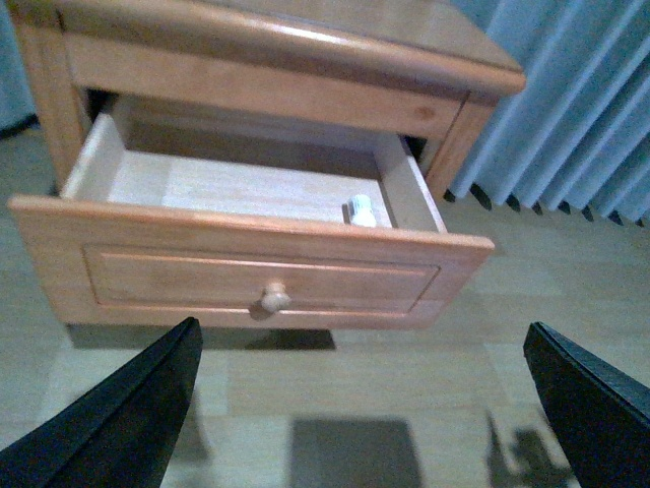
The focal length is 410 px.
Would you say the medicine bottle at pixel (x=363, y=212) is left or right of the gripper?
Right
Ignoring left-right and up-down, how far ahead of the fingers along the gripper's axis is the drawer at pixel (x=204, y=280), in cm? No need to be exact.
About 18 centimeters
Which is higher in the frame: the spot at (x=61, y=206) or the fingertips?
The spot at (x=61, y=206)
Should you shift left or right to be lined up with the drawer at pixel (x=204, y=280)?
Left
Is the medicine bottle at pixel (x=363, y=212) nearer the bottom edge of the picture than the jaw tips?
No
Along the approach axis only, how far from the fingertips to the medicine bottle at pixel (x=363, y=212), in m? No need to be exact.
About 0.33 meters
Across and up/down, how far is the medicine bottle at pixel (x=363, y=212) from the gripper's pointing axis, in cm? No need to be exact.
3 centimeters right; 12 centimeters down
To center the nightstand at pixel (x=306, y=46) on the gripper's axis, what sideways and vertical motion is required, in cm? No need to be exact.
2 centimeters left; 5 centimeters up
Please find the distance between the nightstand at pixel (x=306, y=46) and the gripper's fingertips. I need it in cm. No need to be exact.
About 31 centimeters
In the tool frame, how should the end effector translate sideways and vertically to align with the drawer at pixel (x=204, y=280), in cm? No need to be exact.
10 centimeters left; 10 centimeters down
